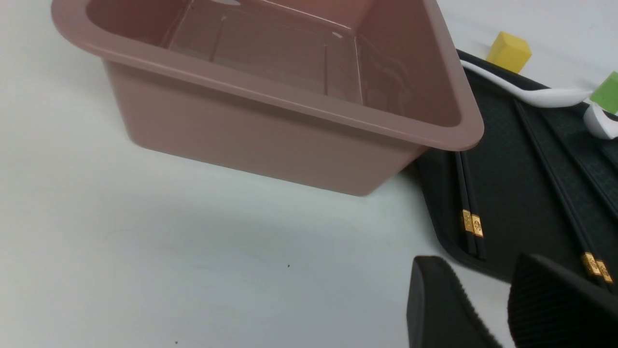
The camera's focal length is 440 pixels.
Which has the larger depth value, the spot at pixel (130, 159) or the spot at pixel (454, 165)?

The spot at pixel (454, 165).

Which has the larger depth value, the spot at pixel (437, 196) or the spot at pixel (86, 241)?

The spot at pixel (437, 196).

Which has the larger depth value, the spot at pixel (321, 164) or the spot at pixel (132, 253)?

The spot at pixel (321, 164).

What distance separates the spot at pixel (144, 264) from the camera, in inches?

8.8in.

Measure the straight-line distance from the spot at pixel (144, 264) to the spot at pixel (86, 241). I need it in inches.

1.2in.

